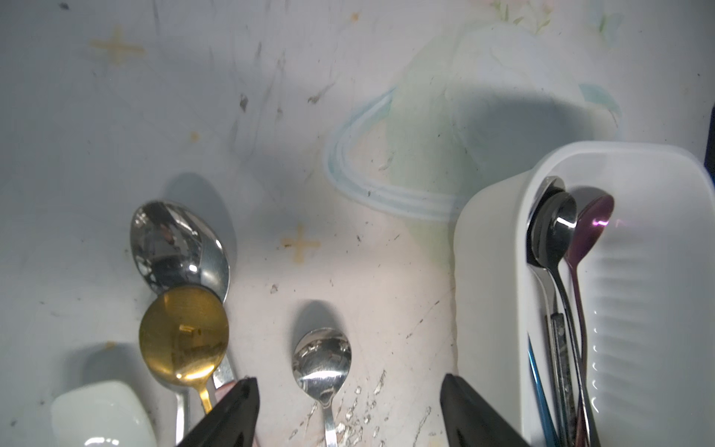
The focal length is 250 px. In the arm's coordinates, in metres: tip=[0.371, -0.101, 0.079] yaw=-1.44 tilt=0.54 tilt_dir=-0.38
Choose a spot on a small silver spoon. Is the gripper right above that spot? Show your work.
Small silver spoon: at (322, 357)
Where the gripper would land: (326, 327)
Gap right in the picture ≈ -0.003 m
Gap up in the picture ≈ -0.014 m
Picture right, in the arm's axes = (cos(yaw), sin(yaw)) = (cos(-1.44), sin(-1.44)) = (0.130, -0.991)
Picture up, in the arm's axes = (-sin(yaw), cos(yaw)) = (0.991, 0.130)
Move = gap right × picture right + gap up × picture up = -0.003 × (0.130, -0.991) + (-0.014) × (0.991, 0.130) = (-0.014, 0.001) m
New position = tip + move = (0.371, -0.101) + (-0.014, 0.001) = (0.357, -0.100) m
Length of the move = √((-0.014)² + 0.001²) = 0.014 m
Lined up (within 0.02 m)? 0.014 < 0.02, so yes
